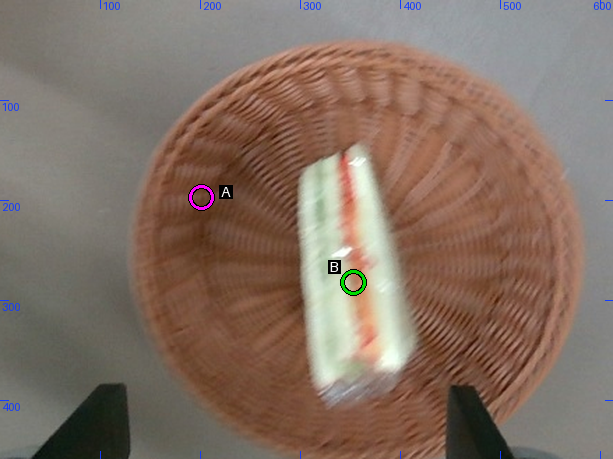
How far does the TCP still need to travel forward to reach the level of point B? 14 centimeters
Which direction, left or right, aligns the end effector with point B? right
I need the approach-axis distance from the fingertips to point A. 23 centimeters
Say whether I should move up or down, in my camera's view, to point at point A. up
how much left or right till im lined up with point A left by 8 centimeters
